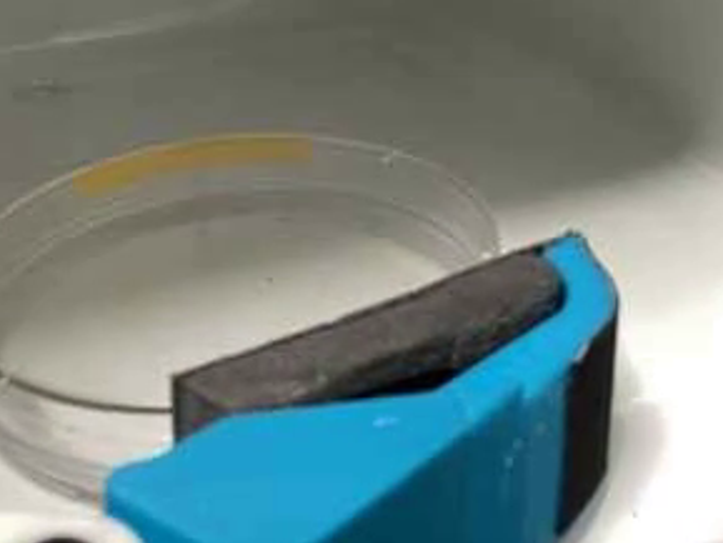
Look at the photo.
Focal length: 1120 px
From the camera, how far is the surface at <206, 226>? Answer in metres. Somewhere near 0.234 m.
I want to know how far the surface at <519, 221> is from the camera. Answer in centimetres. About 24.4 cm.
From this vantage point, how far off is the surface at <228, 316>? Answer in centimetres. Roughly 20.9 cm from the viewpoint.
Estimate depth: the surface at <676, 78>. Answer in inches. 10.2 in, roughly.
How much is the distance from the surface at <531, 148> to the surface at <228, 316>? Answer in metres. About 0.100 m apart.
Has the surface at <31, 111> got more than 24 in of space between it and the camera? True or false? False.
